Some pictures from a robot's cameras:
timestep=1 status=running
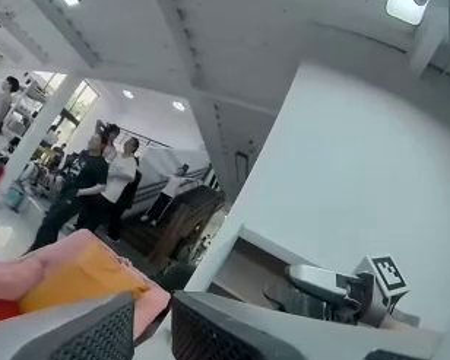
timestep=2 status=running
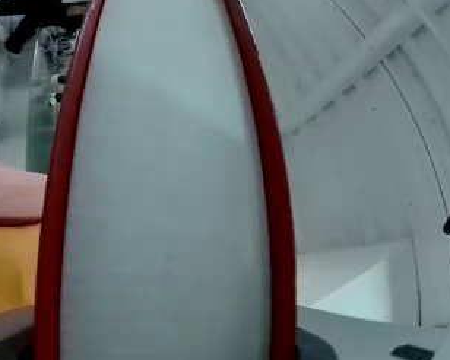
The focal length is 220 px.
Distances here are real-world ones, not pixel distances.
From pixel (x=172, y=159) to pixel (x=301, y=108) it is 245 cm.
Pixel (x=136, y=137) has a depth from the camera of 6 cm.
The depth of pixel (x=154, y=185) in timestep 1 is 472 cm.
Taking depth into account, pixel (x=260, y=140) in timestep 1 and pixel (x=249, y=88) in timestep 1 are 105 cm apart.
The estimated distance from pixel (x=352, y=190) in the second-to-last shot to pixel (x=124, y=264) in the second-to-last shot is 115 cm.
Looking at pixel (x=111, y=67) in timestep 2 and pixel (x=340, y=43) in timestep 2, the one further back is pixel (x=340, y=43) in timestep 2.
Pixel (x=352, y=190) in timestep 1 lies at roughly 106 cm from the camera.
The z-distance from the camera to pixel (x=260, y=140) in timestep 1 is 344 cm.
